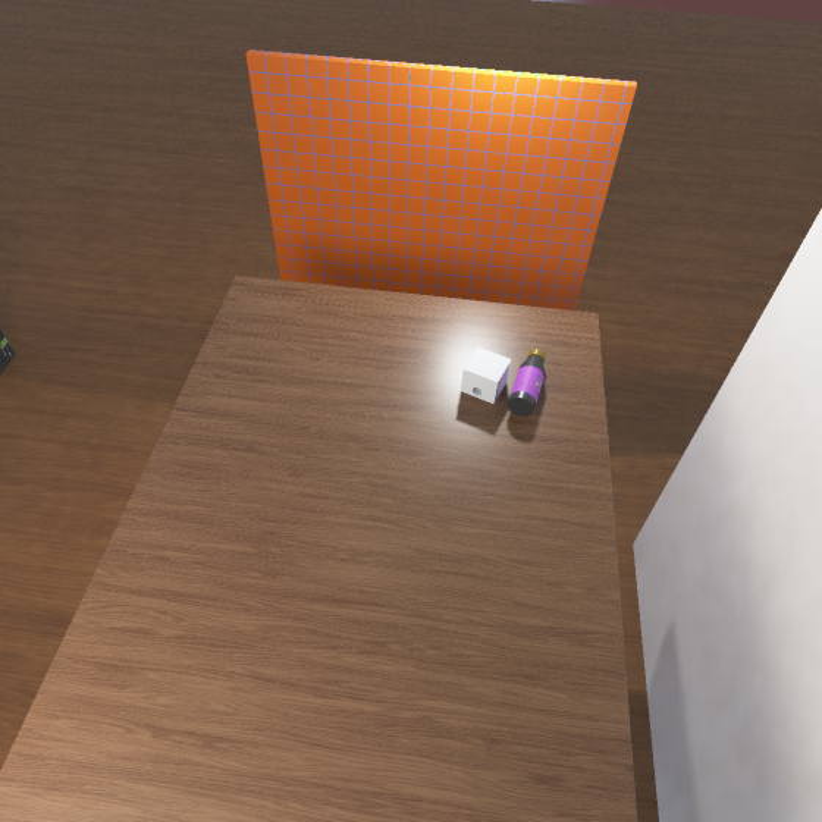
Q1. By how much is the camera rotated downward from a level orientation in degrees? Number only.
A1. 50

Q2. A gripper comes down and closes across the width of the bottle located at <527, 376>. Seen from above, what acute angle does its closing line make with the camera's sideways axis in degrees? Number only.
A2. 17

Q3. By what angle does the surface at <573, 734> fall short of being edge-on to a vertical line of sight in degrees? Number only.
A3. 90

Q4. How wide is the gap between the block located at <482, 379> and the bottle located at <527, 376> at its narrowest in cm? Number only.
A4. 1.5

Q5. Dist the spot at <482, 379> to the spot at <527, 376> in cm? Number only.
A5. 7.9

